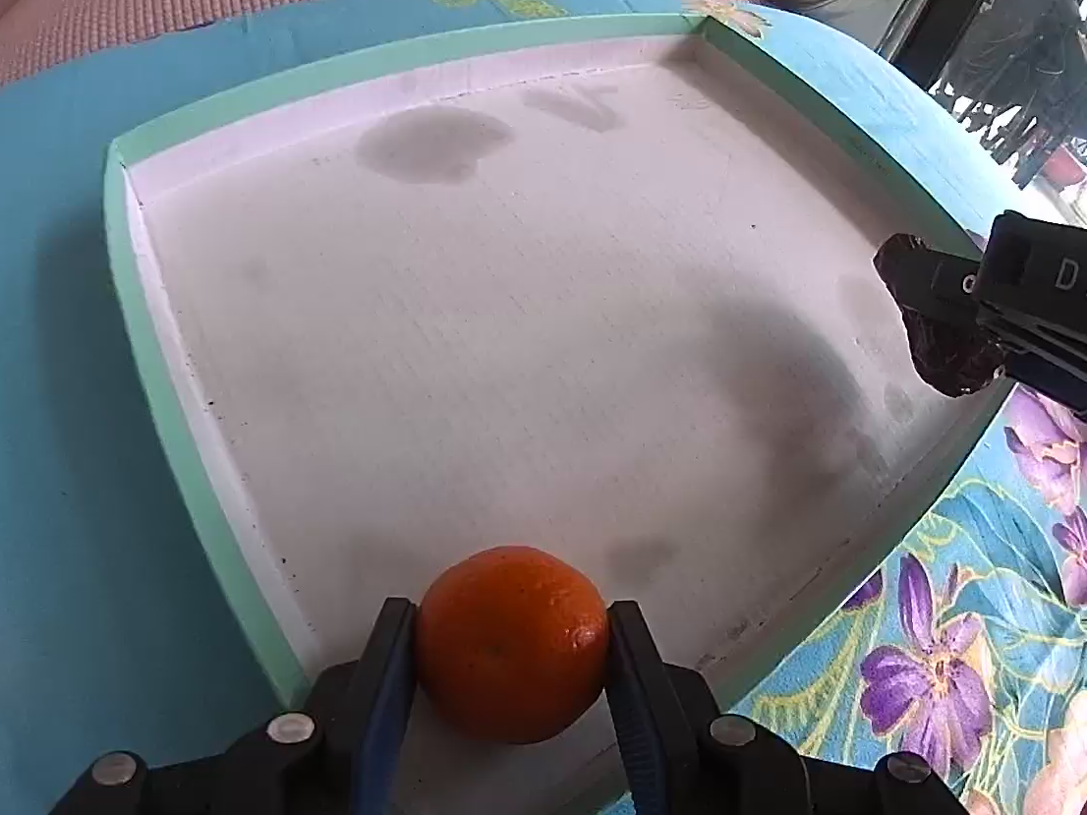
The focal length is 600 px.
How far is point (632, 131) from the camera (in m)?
0.222
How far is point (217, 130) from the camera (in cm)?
17.0
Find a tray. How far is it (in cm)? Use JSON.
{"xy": [554, 286], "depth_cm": 17.7}
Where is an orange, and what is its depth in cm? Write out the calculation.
Pixel: (511, 627)
Edge pixels: (416, 635), (605, 653)
Apparent size = sqrt((605 - 416)^2 + (653 - 635)^2) = 190 px
Real size: about 3.5 cm
Distance from the camera = focal length * real size / apparent size = 600 * 3.5 / 190 = 11.1 cm
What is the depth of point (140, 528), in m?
0.129
